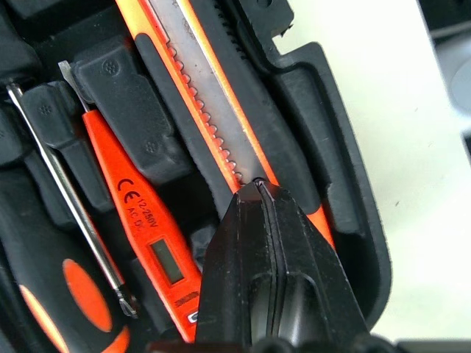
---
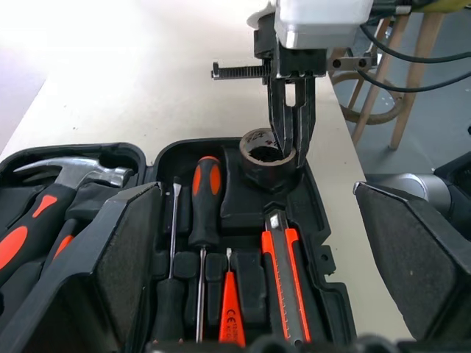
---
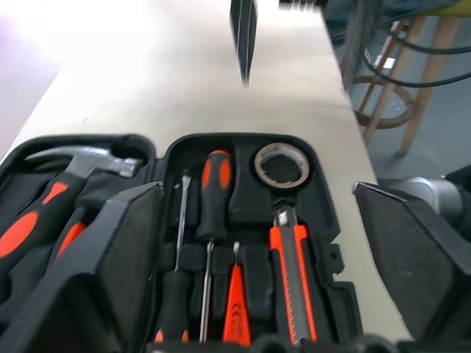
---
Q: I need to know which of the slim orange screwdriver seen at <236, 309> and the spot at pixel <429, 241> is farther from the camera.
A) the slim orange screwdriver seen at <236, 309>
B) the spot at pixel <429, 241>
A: A
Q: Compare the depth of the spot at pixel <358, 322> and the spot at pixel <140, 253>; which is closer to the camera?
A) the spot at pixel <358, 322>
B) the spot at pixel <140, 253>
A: B
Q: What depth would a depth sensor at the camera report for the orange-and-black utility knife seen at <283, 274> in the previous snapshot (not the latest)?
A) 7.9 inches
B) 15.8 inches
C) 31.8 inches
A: A
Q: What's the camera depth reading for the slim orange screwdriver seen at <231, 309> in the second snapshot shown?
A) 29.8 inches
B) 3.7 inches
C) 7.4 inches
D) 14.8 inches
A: C
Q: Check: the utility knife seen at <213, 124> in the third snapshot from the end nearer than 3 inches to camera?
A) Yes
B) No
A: B
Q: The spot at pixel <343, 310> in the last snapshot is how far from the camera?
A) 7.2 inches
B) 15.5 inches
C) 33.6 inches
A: A
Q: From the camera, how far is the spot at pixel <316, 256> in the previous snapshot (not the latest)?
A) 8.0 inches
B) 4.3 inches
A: A
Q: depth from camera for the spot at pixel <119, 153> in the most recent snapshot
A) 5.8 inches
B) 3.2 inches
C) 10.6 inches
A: C
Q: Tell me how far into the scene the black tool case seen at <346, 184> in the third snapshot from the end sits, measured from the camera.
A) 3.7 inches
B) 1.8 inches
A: A
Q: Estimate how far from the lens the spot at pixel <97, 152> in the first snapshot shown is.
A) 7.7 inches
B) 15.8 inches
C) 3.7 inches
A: C
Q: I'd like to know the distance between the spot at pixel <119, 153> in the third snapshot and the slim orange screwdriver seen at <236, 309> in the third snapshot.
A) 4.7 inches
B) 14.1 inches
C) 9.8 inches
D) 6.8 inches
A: D
